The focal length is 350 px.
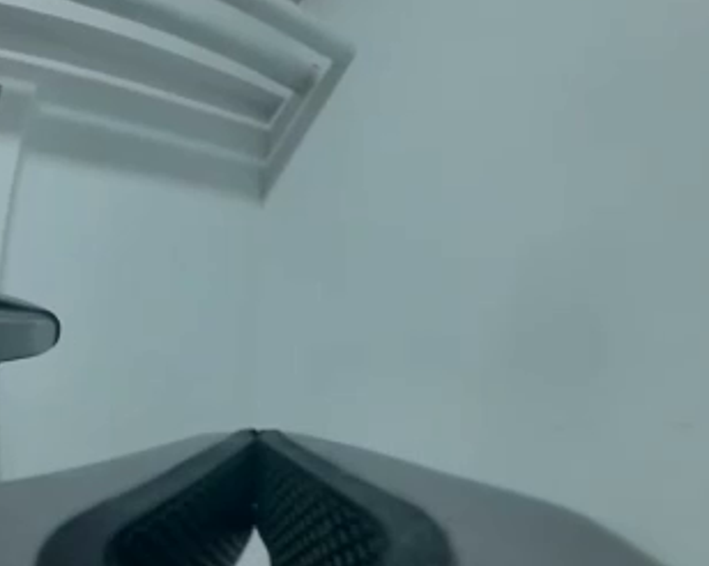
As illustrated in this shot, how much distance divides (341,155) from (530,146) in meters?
0.57

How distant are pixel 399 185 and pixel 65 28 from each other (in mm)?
1191

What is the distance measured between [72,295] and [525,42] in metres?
1.39

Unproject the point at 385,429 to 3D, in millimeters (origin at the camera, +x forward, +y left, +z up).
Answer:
(878, -88, -370)

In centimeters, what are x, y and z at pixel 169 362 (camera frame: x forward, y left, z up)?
(107.6, 62.6, -28.9)

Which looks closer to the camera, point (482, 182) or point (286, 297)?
point (482, 182)

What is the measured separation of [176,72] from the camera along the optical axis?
3.414 feet

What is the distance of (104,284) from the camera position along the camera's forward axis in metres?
0.92

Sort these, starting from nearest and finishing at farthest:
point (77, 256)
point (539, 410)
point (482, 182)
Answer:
point (539, 410)
point (482, 182)
point (77, 256)

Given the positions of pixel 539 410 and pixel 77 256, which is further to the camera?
pixel 77 256

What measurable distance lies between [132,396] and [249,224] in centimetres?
78.3

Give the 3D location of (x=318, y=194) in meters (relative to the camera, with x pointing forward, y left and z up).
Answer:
(1.128, 0.112, 0.293)

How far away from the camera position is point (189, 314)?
113.6 centimetres

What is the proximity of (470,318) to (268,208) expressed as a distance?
2.924 ft

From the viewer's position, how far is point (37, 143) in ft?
2.41

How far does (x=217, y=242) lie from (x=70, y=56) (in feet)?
2.88

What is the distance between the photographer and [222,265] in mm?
1230

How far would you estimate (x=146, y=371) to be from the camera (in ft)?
3.33

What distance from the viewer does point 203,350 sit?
1.17 m

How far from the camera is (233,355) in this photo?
4.151ft

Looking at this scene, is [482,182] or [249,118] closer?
[482,182]

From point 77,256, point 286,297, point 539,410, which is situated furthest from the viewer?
point 286,297

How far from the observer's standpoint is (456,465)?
2.419ft
